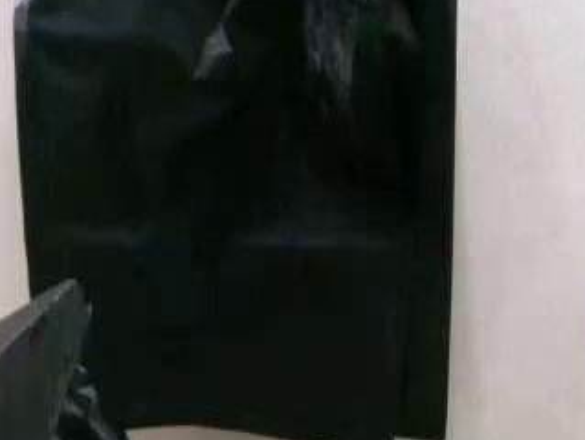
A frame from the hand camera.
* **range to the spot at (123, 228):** 46 centimetres.
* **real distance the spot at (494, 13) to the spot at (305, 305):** 21 centimetres.
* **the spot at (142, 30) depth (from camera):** 42 centimetres.
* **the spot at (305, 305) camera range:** 46 centimetres.
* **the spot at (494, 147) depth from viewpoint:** 46 centimetres.
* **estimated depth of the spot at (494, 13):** 44 centimetres.
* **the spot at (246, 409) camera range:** 48 centimetres.
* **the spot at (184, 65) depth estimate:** 42 centimetres.
